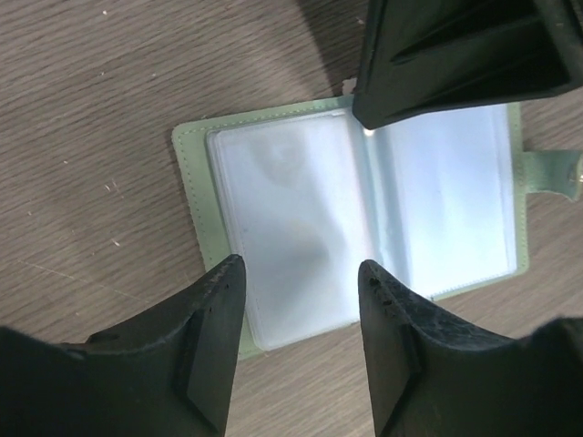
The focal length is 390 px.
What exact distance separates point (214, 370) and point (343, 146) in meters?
0.11

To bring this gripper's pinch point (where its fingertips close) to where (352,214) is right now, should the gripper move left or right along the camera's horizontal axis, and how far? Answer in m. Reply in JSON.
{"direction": "right", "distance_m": 0.024}

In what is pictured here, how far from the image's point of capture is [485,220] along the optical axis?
0.642 feet

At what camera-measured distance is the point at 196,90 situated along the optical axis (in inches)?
6.13

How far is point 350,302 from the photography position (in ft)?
0.61

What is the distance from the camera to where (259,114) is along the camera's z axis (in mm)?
163

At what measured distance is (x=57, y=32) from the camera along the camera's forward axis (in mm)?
142

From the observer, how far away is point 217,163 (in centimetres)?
15.7

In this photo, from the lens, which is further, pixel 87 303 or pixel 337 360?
pixel 337 360

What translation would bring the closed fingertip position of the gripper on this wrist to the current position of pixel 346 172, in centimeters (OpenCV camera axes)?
(2.1, -3.9, 2.4)

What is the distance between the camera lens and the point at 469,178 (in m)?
0.19

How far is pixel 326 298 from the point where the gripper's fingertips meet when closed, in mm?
40

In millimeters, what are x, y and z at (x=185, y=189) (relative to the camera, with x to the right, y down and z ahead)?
(-43, -12, 162)

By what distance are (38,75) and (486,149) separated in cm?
19.2

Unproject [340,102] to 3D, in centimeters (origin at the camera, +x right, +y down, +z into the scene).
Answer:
(2.1, -5.0, 16.9)

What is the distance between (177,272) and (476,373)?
14.0 cm

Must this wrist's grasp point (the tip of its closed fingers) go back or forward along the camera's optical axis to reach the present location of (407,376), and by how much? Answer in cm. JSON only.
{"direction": "back", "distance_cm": 7.5}

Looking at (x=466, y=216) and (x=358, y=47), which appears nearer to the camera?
(x=358, y=47)

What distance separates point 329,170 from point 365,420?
134mm

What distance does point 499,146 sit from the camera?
0.19 m

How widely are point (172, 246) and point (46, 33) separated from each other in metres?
0.09

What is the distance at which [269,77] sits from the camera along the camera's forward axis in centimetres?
16.1

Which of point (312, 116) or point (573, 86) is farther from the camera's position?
point (312, 116)

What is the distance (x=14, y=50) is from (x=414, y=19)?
0.14 m

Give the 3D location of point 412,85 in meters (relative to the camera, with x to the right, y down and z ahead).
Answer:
(0.041, -0.045, 0.132)

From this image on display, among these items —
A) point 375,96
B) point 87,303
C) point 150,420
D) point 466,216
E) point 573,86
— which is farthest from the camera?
point 466,216

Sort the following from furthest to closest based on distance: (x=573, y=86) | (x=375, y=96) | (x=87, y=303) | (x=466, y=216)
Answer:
(x=466, y=216), (x=87, y=303), (x=375, y=96), (x=573, y=86)
